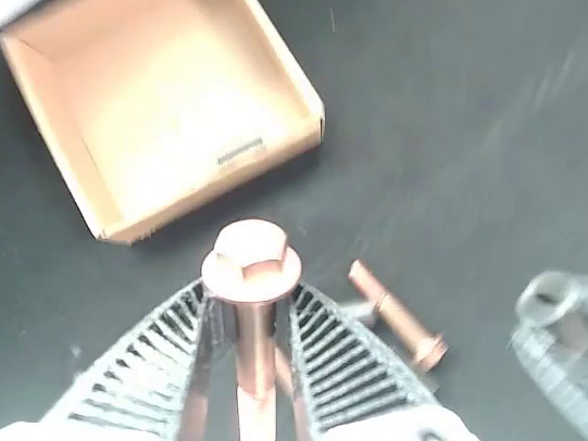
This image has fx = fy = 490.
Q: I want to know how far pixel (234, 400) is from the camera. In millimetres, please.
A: 292 millimetres
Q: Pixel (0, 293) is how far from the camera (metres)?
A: 0.305 metres
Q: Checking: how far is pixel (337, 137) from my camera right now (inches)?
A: 12.6 inches
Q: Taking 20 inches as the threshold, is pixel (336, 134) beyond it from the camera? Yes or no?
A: No
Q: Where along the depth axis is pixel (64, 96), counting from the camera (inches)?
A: 12.7 inches
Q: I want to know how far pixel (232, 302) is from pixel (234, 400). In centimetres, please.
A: 20.0 centimetres
